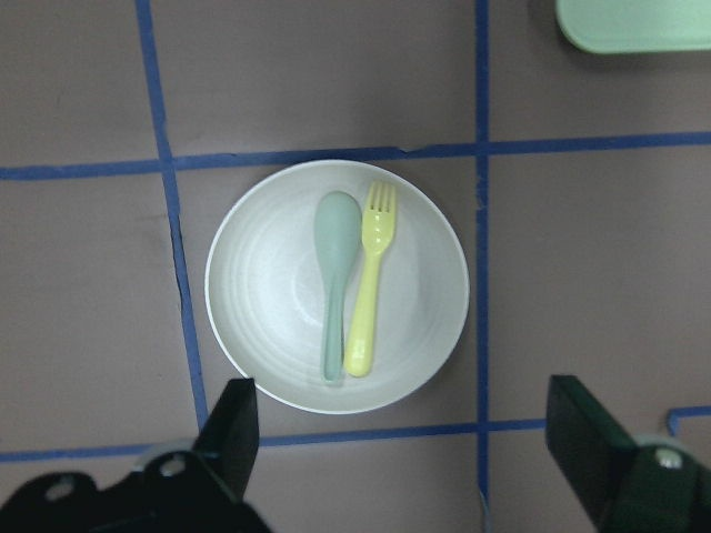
Q: How should I move — left/right, up/down — so the gripper aims at the fork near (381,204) (centimetres)? No need to be exact.
A: left: 0 cm, up: 3 cm
Q: On which side, left or right, of the fingers is the plate near (262,277)?
A: left
Q: Report the distance the fork lies ahead of the fingertips along the gripper's heading. Use centimetres. No need to be exact.
A: about 25 cm
Q: How much distance separates the camera from the plate near (262,277) (centimetres)? No need to be exact.
A: about 42 cm
